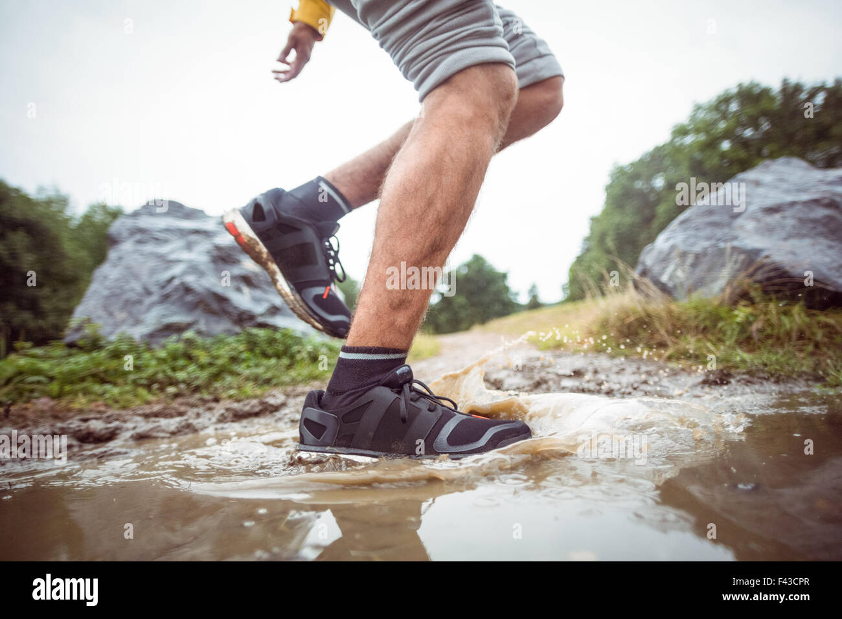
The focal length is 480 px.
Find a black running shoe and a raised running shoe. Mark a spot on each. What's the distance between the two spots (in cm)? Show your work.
Black running shoe: at (403, 425), depth ≈ 58.0 cm
Raised running shoe: at (295, 259), depth ≈ 82.9 cm
Gap in the image plane ≈ 29.9 cm
Depth gap = 82.9 - 58.0 = 24.9 cm
Total distance = sqrt(gap in the image plane^2 + depth gap^2) = sqrt(29.9^2 + 24.9^2) = 38.9 cm
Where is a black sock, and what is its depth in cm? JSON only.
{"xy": [359, 373], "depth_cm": 59.8}
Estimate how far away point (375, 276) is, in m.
0.597
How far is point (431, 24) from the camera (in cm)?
65.6
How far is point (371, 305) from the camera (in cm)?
59.6
